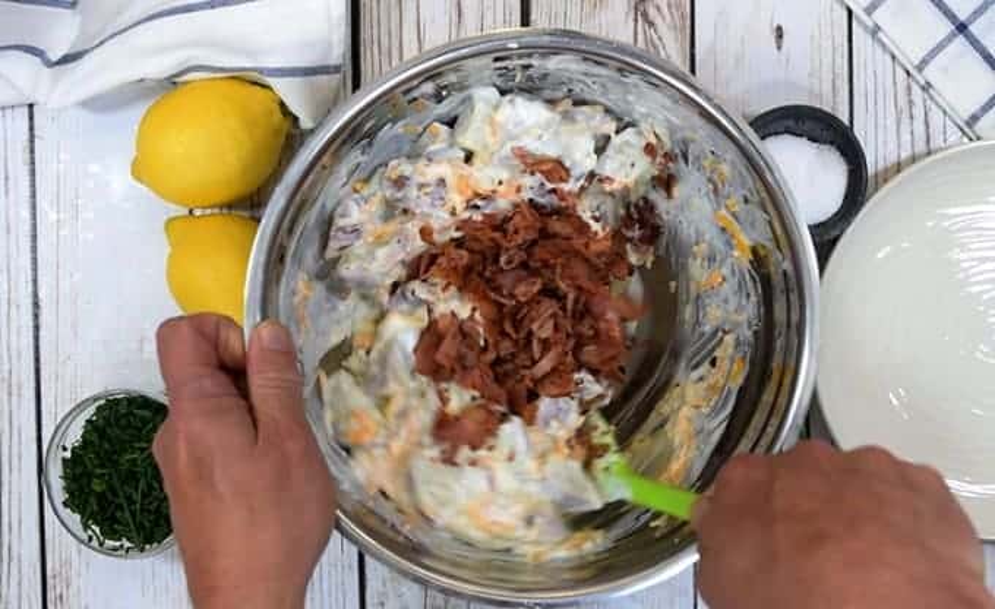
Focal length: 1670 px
the small glass bowl of chives seen at (110, 475) maximum length - 9 cm
width of the stainless steel mixing bowl seen at (773, 333) - 29 cm
the black bowl with salt seen at (817, 167) estimated length - 8 cm
the lemon seen at (209, 142)_width - 7 cm
